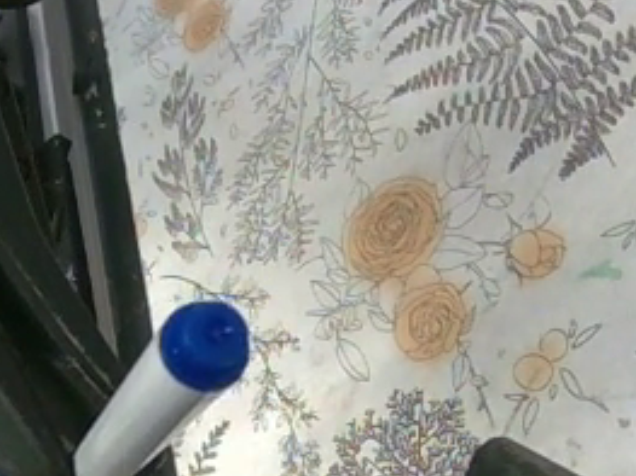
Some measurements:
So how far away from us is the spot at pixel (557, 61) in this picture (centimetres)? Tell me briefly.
About 36.1 cm.

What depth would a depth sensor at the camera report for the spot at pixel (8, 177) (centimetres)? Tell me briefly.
Approximately 17.4 cm.

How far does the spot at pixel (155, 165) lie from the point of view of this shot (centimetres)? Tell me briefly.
47.6 cm from the camera.

